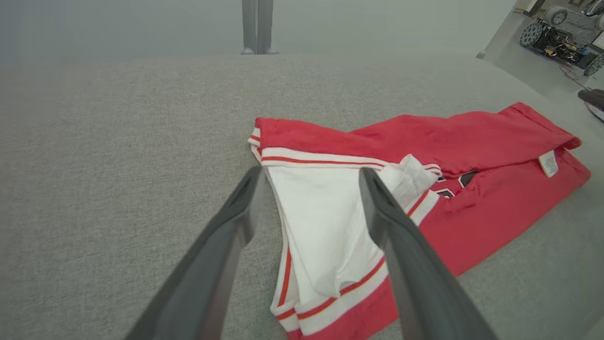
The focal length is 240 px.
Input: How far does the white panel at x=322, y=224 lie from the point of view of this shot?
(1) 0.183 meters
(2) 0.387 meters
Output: 1
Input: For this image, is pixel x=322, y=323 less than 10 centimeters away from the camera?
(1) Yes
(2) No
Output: 2
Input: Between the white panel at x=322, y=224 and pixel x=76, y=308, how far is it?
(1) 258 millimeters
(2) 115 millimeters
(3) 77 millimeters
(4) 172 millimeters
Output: 4
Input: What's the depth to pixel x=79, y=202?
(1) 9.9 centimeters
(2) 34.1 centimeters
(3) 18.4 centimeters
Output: 3
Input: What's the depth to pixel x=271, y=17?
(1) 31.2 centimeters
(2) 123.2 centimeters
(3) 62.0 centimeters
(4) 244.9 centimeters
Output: 3
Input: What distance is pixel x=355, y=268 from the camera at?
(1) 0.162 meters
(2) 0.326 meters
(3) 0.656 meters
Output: 1
